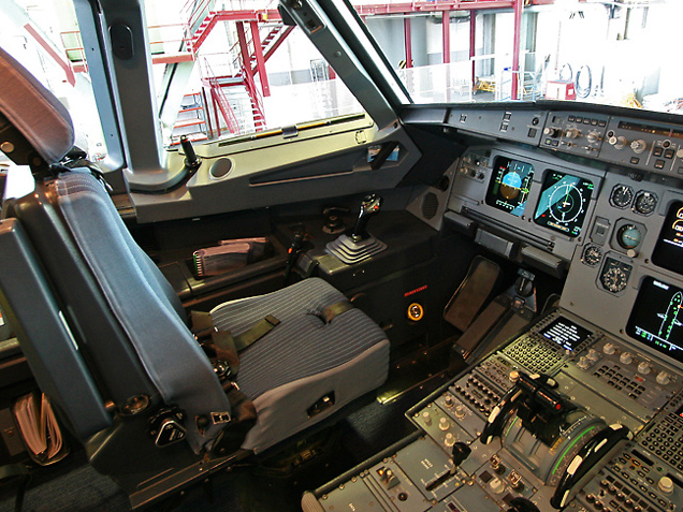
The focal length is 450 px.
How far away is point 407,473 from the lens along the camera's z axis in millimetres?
1474

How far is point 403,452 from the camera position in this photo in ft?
5.09

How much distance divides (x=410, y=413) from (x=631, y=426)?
0.70 metres

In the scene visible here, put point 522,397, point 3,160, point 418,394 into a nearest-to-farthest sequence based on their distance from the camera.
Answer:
point 522,397, point 418,394, point 3,160

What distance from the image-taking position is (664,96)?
1537 millimetres

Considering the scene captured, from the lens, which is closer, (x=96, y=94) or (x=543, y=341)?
(x=543, y=341)

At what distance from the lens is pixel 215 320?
73.3 inches

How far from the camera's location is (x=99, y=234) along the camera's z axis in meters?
1.05

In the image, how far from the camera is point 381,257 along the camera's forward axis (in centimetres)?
231

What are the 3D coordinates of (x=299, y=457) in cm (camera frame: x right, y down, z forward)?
(-17, 83, 185)

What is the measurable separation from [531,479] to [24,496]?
6.88 ft

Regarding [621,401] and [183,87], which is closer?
[621,401]

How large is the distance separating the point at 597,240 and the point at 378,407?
1241 millimetres

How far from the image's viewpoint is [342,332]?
5.70 ft

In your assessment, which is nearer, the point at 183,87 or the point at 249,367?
the point at 249,367

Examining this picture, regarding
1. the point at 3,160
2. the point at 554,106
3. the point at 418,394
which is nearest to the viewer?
the point at 554,106

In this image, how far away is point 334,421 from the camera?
168 centimetres

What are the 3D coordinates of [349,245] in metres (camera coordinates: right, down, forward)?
(0.04, -0.05, 2.32)

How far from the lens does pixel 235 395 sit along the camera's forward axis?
147 cm

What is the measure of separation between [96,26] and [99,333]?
169cm

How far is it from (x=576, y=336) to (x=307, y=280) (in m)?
1.15

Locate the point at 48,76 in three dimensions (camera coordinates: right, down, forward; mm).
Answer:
(-2318, -1420, 3548)

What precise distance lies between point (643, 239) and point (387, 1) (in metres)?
2.09
